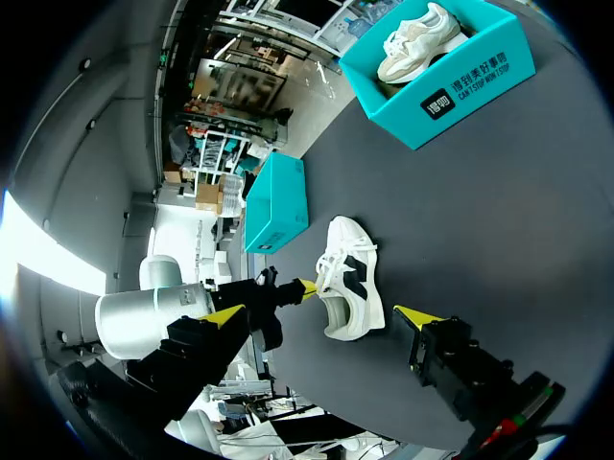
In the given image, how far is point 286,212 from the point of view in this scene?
65.7 centimetres

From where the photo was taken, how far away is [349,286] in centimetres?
38.9

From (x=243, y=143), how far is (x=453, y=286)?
369.1 centimetres

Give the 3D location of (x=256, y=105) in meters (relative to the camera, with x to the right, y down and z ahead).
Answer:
(-1.658, -3.381, 4.248)

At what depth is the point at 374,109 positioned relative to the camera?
307 mm

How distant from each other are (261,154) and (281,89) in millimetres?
2330

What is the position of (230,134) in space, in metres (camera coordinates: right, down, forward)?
(-1.521, -1.720, 2.859)

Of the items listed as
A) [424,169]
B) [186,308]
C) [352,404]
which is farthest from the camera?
[352,404]

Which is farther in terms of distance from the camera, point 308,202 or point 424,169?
point 308,202

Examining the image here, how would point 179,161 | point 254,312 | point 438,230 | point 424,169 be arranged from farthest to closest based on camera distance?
point 179,161 > point 424,169 > point 438,230 > point 254,312

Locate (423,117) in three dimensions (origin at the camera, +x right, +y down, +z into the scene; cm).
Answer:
(18.0, -20.8, 27.4)

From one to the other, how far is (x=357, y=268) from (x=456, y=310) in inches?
8.58

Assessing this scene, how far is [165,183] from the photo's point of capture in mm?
4048

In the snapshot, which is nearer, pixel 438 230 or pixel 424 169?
pixel 438 230

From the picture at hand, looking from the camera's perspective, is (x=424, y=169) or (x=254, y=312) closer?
(x=254, y=312)

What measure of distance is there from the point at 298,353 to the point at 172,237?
477.6 centimetres

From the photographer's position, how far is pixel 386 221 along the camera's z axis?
421 millimetres

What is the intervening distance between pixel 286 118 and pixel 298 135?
888 mm

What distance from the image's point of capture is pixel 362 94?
31.8 centimetres

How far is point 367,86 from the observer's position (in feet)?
1.227

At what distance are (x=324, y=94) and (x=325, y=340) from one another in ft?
9.394

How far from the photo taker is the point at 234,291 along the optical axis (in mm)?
271

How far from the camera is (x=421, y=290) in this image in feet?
1.087
